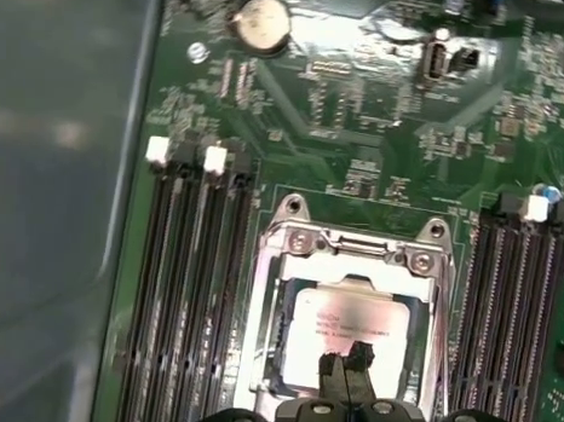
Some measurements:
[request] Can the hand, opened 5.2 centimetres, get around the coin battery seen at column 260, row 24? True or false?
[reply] True.
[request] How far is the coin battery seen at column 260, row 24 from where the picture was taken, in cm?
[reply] Roughly 18.1 centimetres.
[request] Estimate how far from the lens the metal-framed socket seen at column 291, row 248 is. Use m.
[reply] Roughly 0.181 metres.
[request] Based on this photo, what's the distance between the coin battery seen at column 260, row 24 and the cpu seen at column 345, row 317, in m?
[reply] Roughly 0.114 metres.
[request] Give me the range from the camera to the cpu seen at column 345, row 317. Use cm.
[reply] Roughly 17.8 centimetres.
